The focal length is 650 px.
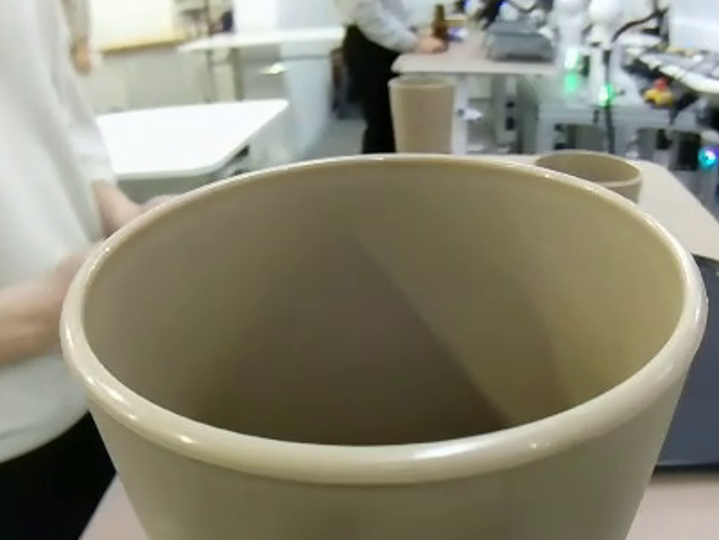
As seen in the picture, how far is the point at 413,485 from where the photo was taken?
52 millimetres

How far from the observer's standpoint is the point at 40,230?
533mm

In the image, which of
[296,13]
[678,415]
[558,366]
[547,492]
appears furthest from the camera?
[296,13]

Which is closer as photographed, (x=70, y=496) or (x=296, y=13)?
(x=70, y=496)

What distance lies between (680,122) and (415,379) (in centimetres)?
235.3

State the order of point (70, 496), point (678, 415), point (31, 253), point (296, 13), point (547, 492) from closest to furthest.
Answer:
point (547, 492), point (678, 415), point (31, 253), point (70, 496), point (296, 13)

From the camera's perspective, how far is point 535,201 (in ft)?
0.346

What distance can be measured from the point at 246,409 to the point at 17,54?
0.542m

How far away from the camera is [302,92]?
13.263 feet

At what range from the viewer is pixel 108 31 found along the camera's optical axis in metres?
4.494

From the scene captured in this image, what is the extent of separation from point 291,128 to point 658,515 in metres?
3.894

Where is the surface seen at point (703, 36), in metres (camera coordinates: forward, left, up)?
(2.152, -1.309, 0.906)

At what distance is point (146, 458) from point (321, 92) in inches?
170.60

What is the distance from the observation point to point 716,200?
9.563 ft

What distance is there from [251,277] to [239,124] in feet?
4.468

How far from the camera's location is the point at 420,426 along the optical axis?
133 millimetres

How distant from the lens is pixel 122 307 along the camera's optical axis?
9.0cm

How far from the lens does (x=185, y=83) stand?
3.682m

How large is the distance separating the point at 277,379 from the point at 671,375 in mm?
78

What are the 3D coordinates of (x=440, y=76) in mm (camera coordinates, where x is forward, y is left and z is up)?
(2125, -270, 653)

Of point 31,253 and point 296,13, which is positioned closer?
point 31,253

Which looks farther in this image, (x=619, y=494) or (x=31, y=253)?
(x=31, y=253)

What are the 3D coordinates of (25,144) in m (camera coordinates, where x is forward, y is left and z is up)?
(0.535, 0.302, 0.118)
